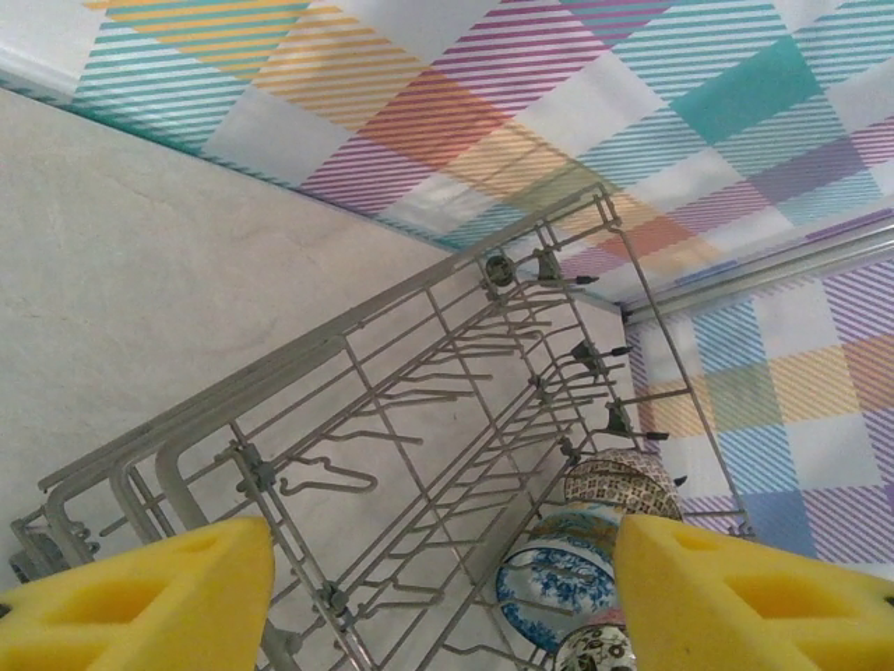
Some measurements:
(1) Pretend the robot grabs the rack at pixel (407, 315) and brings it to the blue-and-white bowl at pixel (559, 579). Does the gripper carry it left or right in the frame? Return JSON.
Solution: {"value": "right"}
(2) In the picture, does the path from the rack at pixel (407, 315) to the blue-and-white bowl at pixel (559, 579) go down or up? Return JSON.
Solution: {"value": "down"}
